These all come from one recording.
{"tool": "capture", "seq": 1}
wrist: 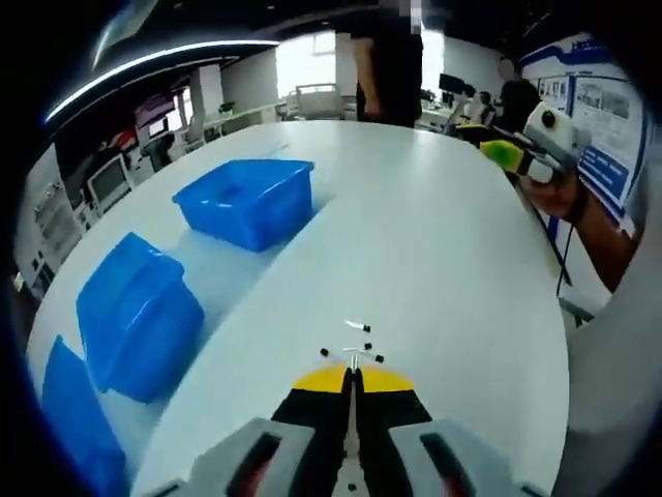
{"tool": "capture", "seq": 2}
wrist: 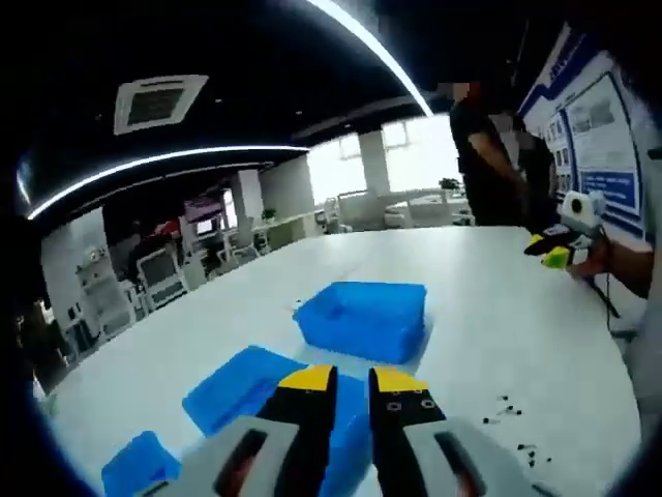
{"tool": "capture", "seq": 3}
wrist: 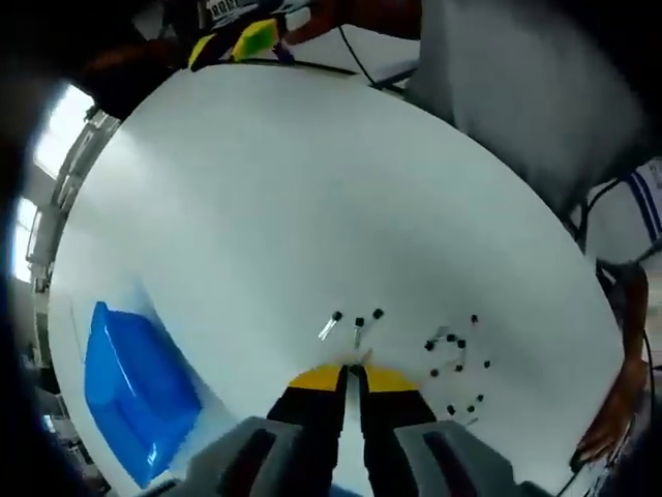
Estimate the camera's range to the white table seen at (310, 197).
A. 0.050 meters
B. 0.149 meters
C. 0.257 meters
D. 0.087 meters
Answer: B.
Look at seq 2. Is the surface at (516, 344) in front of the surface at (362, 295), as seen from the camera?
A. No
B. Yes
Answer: B.
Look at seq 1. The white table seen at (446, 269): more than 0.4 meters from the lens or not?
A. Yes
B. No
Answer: B.
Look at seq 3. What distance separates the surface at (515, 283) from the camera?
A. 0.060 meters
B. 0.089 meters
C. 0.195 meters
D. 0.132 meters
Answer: D.
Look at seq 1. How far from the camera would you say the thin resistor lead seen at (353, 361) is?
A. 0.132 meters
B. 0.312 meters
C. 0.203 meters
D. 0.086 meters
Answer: A.
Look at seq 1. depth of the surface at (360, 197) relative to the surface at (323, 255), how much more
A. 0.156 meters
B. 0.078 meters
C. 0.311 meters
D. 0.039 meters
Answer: B.
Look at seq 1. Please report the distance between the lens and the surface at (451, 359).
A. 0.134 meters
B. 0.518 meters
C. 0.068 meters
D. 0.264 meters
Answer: A.
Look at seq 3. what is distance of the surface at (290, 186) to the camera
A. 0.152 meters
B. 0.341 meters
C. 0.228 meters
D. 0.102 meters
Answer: A.
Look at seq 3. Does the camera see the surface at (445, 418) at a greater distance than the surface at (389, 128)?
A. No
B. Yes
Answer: A.
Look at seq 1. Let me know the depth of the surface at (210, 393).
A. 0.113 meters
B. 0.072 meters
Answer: A.
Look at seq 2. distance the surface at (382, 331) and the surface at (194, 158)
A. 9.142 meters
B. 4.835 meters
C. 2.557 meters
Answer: B.
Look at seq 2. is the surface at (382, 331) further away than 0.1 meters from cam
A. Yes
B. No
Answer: A.
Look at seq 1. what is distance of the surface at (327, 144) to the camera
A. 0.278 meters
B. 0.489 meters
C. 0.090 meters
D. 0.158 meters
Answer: B.
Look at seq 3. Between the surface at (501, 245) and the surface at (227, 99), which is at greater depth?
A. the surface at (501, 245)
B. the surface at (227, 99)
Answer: B.
